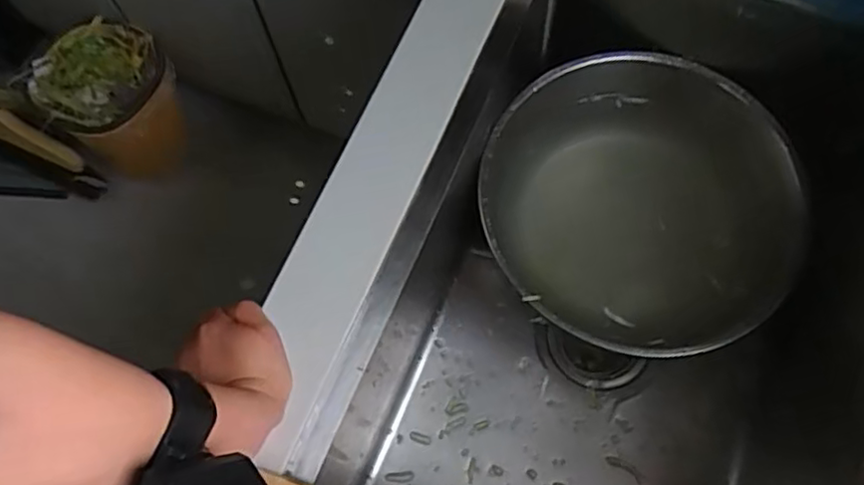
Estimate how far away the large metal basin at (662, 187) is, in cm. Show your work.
Opposite edges: (478, 205), (808, 205)
Actual size ≈ 34.2 cm
Size in the image = 808 - 478 = 330 px
Focal length ≈ 660 px
Distance from the camera = focal length * actual size / size in the image = 660 * 34.2 / 330 = 68.4 cm
